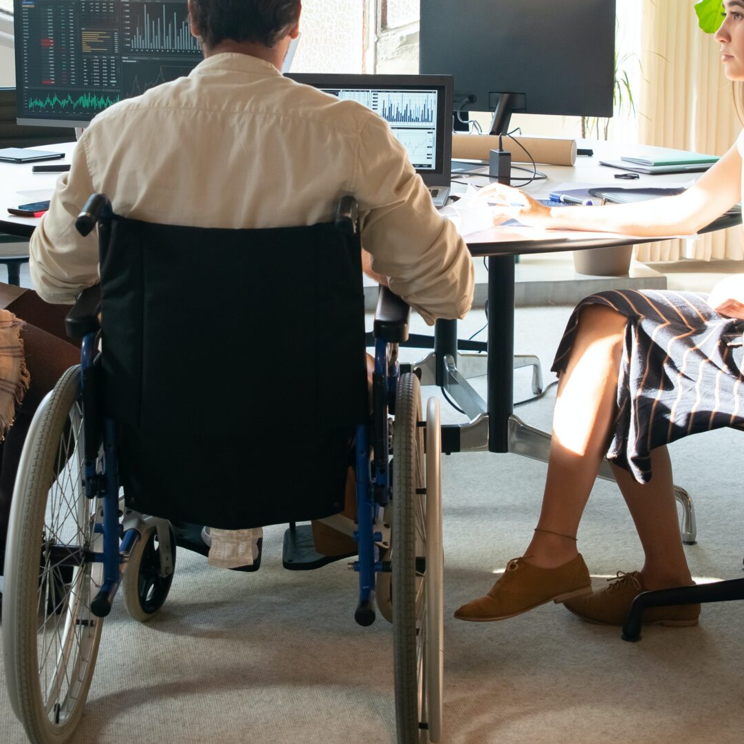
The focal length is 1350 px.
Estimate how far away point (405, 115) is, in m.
2.824
